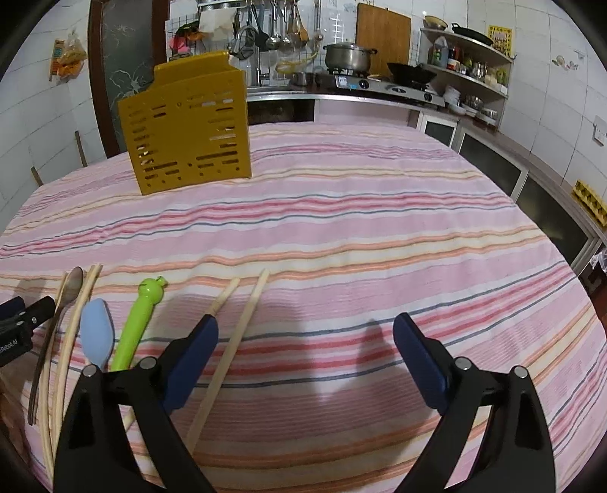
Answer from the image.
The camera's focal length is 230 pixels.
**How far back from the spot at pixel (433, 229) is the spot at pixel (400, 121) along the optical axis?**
869 millimetres

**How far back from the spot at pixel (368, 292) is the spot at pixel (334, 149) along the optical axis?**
170 millimetres

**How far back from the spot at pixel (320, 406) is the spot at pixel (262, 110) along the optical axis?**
819 millimetres

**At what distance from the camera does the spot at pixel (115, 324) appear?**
121 millimetres

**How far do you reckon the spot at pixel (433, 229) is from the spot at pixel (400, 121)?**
1177 millimetres

